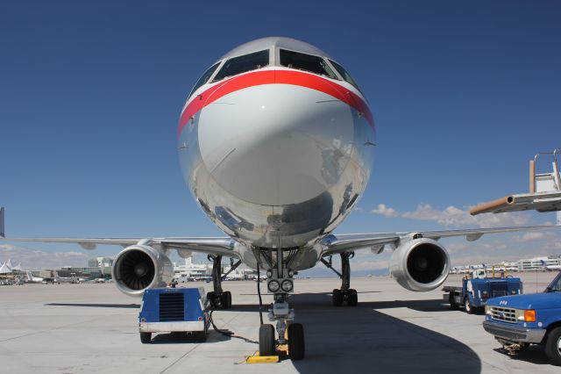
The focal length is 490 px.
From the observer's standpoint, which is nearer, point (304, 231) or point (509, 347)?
point (304, 231)

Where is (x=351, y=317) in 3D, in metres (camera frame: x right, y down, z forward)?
(1.81, 3.34, 12.51)

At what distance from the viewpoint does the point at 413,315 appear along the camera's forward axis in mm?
12719

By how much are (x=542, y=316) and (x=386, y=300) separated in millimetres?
11971

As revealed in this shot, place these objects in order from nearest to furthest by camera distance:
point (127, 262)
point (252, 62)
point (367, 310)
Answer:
point (252, 62), point (127, 262), point (367, 310)

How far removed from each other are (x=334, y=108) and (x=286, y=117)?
2.01ft

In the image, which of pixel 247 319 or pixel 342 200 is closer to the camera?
pixel 342 200

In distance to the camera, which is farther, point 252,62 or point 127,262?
point 127,262

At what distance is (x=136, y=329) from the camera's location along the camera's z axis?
11.0 metres

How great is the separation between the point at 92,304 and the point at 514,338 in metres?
16.9

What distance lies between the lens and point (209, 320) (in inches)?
400

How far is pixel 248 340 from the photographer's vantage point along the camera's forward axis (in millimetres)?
8961

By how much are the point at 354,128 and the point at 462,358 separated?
13.3 feet

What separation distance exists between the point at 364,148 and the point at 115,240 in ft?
38.8

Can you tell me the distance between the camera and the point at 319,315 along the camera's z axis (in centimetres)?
1312

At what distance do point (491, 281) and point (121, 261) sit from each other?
31.0 feet

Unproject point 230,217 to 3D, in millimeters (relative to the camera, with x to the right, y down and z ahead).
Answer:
(-529, 323, 5203)

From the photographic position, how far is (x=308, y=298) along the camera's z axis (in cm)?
2253

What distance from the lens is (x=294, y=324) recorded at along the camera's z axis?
6.67m

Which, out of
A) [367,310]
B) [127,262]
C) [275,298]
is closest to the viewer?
[275,298]

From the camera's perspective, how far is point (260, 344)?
6.96m

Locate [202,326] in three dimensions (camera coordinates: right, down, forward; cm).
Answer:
(-144, 259, 907)

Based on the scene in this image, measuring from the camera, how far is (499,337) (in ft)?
23.0
